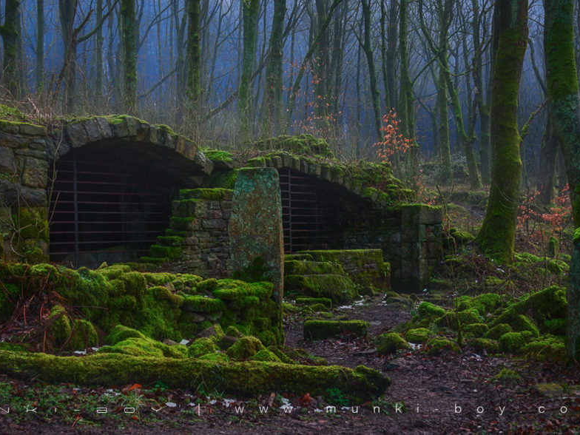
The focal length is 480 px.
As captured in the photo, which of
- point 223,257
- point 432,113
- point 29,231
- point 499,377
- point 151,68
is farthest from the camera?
point 151,68

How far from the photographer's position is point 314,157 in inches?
460

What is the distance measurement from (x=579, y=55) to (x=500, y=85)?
16583 mm

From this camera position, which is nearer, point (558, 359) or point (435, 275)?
point (558, 359)

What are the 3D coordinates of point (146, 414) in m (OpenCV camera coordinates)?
(-0.84, 1.16, 2.77)

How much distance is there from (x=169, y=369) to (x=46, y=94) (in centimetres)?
656

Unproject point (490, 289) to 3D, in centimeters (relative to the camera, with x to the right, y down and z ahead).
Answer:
(365, 132, 893)

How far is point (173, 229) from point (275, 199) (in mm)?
3617

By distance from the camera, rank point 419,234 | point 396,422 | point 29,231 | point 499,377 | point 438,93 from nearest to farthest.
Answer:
1. point 396,422
2. point 499,377
3. point 29,231
4. point 419,234
5. point 438,93

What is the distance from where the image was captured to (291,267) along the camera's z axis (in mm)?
8760

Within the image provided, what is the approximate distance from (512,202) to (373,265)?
3.14 metres

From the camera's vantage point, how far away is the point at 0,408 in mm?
2434

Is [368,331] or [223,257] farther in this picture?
[223,257]

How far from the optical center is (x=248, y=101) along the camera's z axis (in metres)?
14.5

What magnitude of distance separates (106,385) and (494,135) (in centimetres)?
977

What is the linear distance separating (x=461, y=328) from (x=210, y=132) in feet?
26.0

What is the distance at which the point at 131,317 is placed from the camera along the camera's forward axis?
4626 millimetres

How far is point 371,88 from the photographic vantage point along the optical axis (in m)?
18.5

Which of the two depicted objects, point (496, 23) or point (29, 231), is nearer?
point (29, 231)

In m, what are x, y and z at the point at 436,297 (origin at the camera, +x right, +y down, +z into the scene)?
(2.99, 1.64, 9.93)

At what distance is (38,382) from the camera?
2.84 m

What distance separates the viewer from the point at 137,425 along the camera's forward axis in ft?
8.59

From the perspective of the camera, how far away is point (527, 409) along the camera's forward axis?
3.67 meters
